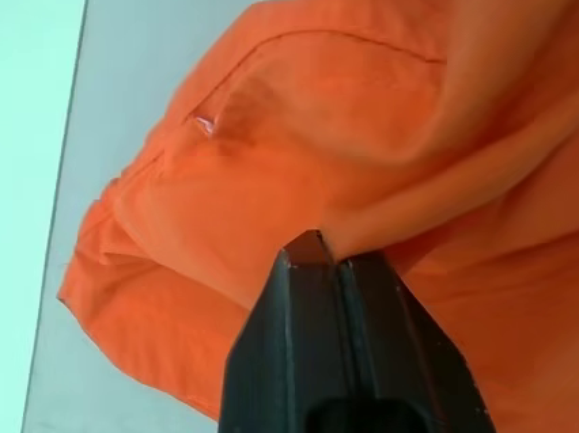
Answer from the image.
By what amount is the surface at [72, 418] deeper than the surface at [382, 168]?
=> ~6.0 inches
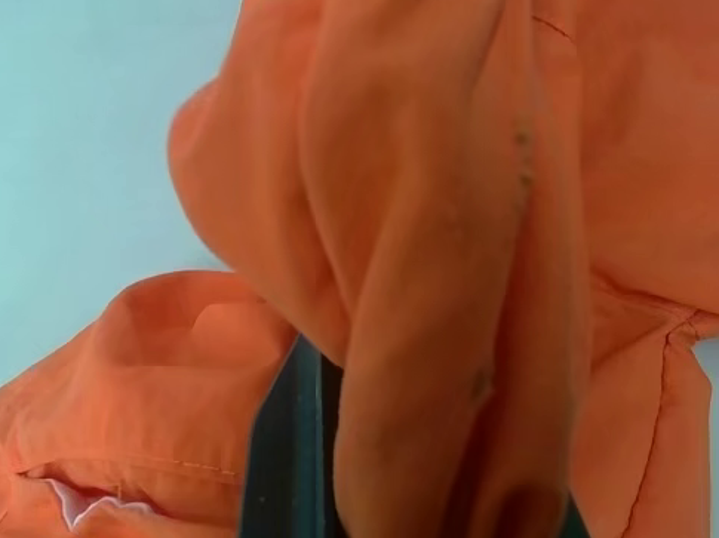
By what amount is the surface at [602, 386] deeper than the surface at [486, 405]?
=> ~2.2 inches
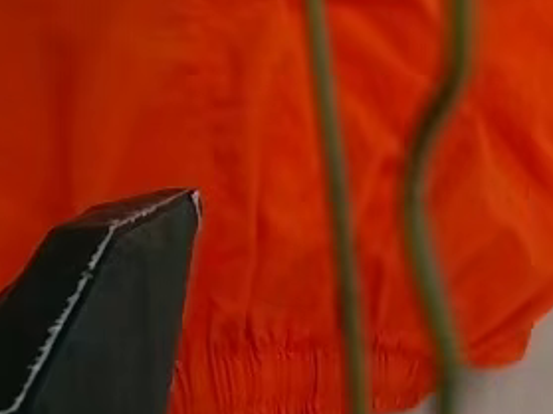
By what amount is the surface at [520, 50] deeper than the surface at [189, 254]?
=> ~7.1 inches
